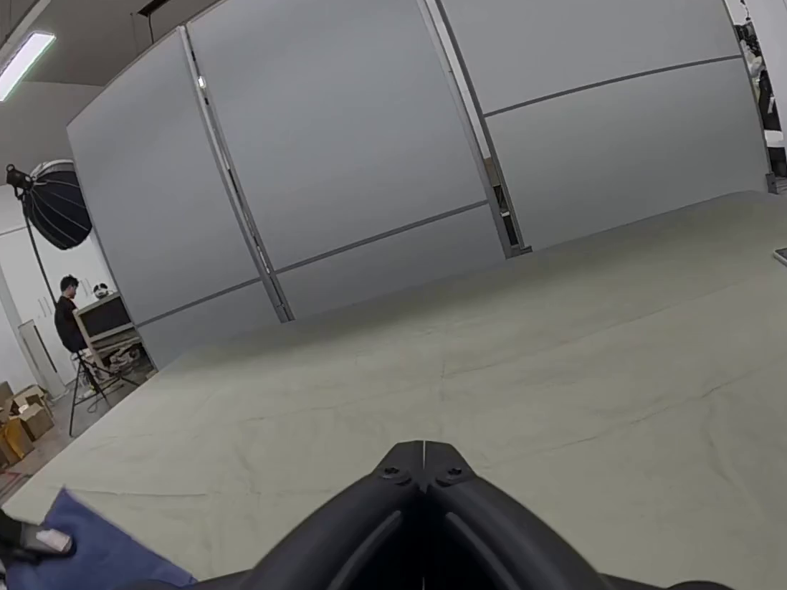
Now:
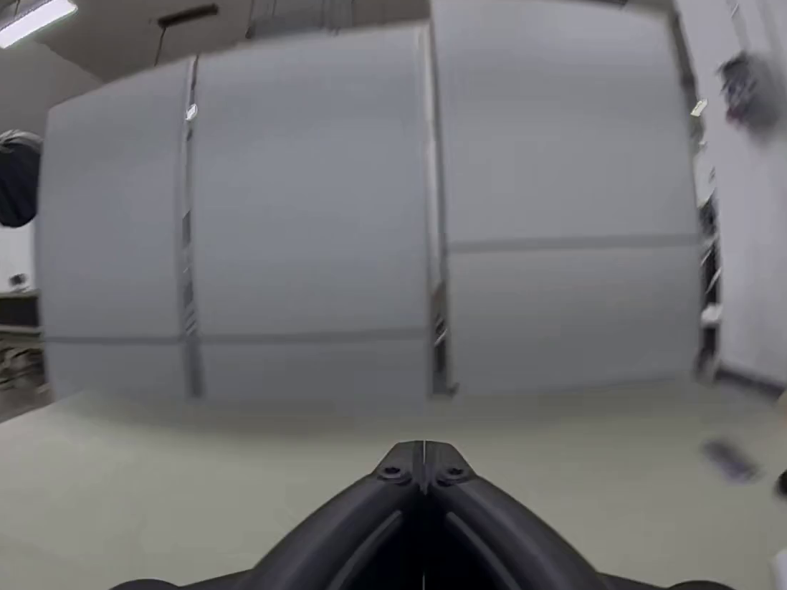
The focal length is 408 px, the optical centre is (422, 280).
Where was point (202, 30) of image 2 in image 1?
[185, 2]
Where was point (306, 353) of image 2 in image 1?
[378, 256]
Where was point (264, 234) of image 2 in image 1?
[305, 157]
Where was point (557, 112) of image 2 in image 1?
out of view
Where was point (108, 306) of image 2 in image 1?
[184, 276]
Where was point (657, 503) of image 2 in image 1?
[737, 314]
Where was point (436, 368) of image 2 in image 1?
[506, 232]
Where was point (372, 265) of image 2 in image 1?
[417, 154]
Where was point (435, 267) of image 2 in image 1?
[479, 137]
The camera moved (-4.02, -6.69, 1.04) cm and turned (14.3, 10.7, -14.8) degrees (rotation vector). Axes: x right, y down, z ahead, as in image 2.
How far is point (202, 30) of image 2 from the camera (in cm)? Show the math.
In image 1: (185, 2)
Lens distortion: too large to triangulate
Depth by eye ≈ 609.3 cm
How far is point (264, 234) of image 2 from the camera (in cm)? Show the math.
In image 1: (305, 157)
Lens distortion: too large to triangulate
Depth by eye ≈ 150.8 cm
